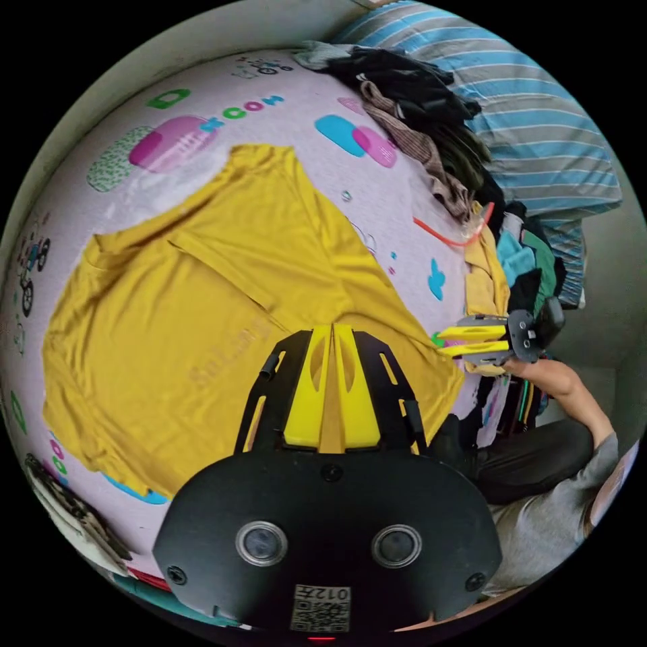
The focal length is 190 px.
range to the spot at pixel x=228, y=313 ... 24.1 centimeters
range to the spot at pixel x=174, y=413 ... 20.2 centimeters
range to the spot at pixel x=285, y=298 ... 27.4 centimeters
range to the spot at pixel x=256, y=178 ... 23.2 centimeters
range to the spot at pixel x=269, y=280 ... 26.1 centimeters
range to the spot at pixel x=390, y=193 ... 39.1 centimeters
